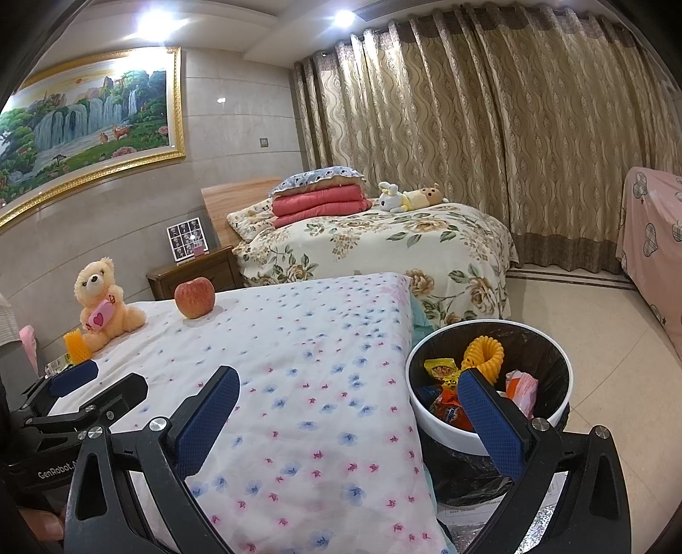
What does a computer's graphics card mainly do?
It processes and renders the images that are shown on the screen.
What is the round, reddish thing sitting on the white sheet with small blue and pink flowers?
An apple
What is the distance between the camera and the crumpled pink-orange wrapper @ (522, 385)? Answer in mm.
246
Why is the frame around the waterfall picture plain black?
It isn't black; it's gold.
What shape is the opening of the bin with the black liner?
The bin's opening is round.
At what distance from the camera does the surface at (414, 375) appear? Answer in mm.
282
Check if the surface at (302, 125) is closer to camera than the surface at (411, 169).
no
